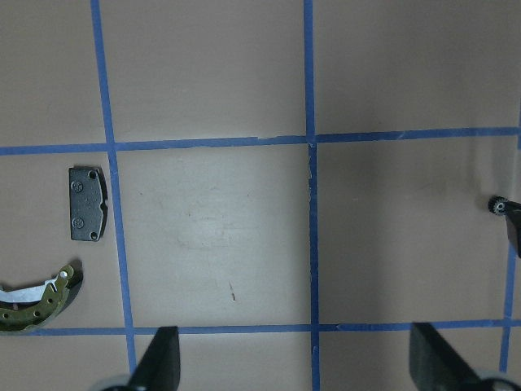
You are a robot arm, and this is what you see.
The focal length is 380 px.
### What's the depth of the gear in this frame (metres)? Format: JSON
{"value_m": 0.444}

### Which way is the gear, left or right of the gripper jaws? Format: JSON
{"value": "right"}

### Up or down relative to the camera picture to get the arm pointing at the gear? Format: JSON
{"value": "up"}

